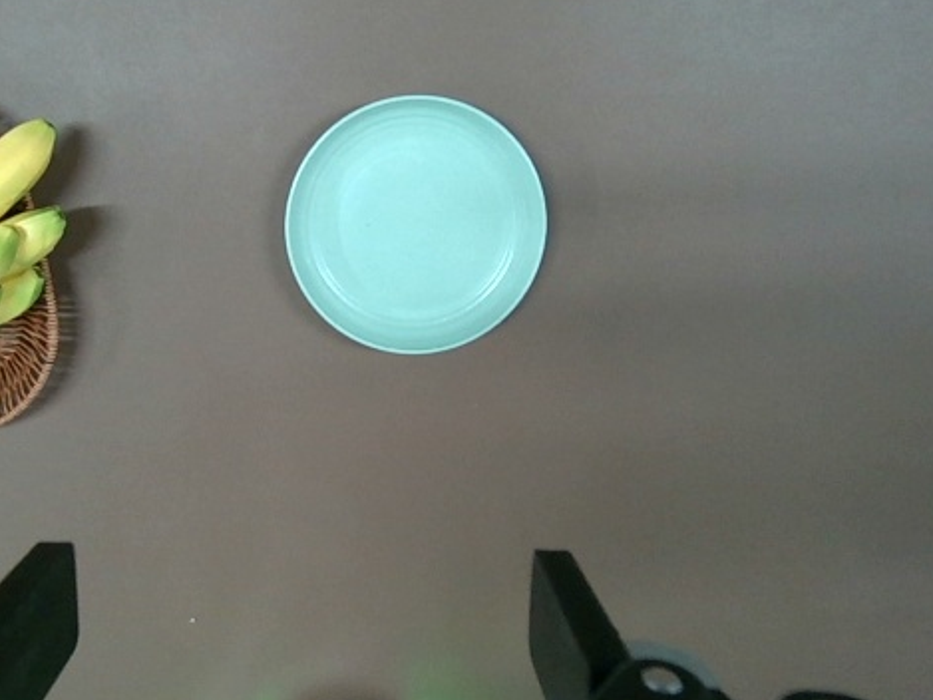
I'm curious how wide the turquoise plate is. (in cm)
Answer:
approx. 20.0 centimeters
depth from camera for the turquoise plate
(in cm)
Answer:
approx. 60.8 centimeters
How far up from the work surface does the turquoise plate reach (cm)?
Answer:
approx. 1.8 centimeters
